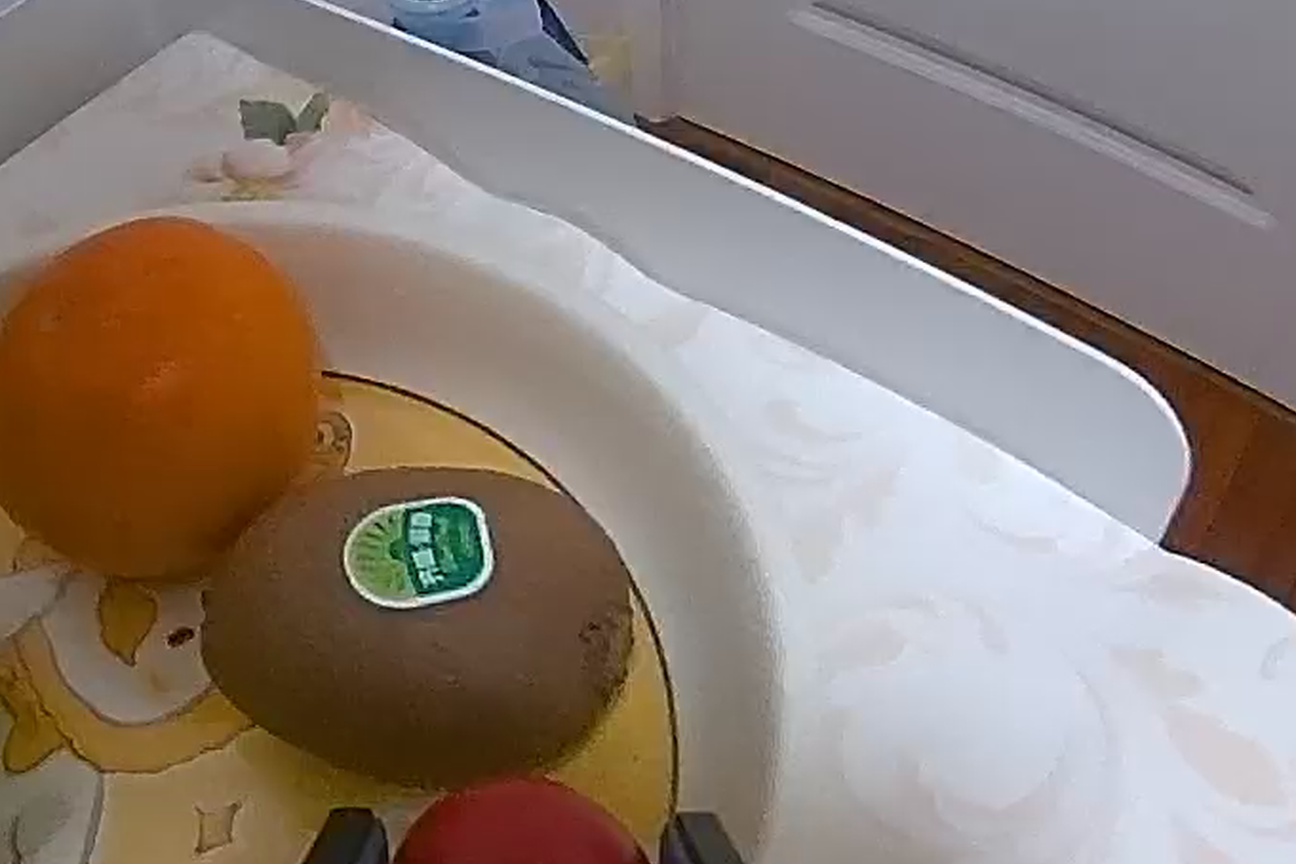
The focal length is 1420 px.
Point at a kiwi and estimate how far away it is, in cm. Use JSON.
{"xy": [417, 623], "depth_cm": 19.6}
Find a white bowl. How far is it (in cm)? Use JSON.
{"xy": [566, 383], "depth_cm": 24.4}
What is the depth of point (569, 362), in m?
0.24
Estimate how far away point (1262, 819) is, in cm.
20.8
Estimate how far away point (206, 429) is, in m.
0.22
